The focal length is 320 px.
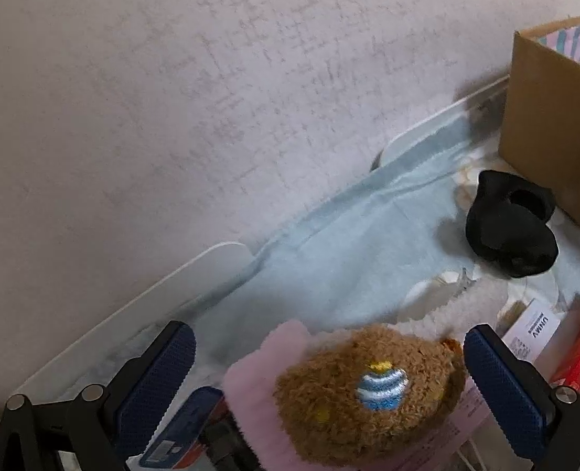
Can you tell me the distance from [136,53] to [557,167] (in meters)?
0.25

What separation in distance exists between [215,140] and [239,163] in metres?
0.02

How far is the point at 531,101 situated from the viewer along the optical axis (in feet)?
0.51

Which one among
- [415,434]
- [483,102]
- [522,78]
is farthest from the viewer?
[483,102]

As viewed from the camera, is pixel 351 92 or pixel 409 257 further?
pixel 409 257

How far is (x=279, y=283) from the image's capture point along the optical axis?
0.709 ft

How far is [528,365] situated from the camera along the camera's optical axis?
2.78 inches

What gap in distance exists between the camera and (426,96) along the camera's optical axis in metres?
0.20

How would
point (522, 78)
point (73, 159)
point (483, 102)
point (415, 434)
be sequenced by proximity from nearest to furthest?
point (415, 434), point (73, 159), point (522, 78), point (483, 102)

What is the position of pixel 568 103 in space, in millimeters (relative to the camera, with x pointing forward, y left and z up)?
(127, -160, 82)

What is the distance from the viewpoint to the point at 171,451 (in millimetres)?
136

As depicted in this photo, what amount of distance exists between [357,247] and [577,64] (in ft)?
0.61

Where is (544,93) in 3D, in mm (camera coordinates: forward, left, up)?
(141, -153, 91)

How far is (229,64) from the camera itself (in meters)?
0.13

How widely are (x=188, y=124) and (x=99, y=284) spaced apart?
0.11 m

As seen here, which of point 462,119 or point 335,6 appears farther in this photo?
point 462,119

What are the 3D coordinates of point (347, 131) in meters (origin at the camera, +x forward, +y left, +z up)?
(0.188, -0.034, 0.063)

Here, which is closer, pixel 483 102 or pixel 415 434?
pixel 415 434

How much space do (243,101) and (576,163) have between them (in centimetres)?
20.2

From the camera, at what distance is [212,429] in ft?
0.48

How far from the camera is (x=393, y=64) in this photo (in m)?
0.17

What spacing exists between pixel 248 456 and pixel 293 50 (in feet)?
0.65

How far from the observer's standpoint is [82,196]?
135 mm
